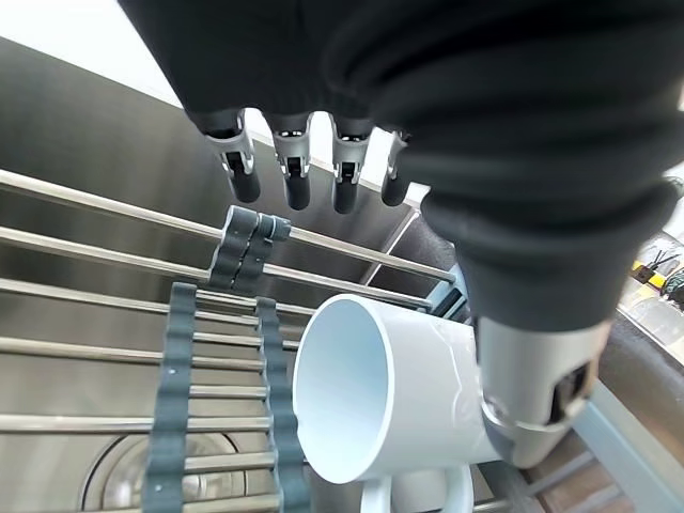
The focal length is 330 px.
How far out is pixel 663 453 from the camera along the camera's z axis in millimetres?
166

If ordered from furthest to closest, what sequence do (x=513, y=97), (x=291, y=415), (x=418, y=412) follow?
(x=291, y=415)
(x=418, y=412)
(x=513, y=97)

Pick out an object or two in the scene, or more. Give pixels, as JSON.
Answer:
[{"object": "mug", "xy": [385, 406]}]

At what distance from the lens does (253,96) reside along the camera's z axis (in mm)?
85

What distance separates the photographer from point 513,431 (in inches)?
3.05

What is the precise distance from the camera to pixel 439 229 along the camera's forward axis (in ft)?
0.20

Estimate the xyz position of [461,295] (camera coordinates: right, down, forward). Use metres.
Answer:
(0.089, 0.018, 0.260)

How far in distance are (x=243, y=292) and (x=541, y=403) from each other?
0.658 feet

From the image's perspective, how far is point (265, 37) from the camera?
0.06 m

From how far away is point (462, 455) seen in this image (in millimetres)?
156

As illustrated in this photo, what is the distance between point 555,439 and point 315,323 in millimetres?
129

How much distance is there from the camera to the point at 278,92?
83mm

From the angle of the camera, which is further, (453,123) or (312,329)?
(312,329)

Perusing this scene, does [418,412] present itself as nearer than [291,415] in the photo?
Yes

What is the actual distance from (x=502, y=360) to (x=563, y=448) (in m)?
0.17

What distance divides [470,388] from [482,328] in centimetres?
10.4

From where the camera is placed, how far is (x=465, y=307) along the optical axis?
0.25 metres

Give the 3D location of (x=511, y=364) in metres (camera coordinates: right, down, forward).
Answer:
(0.032, 0.018, 0.065)
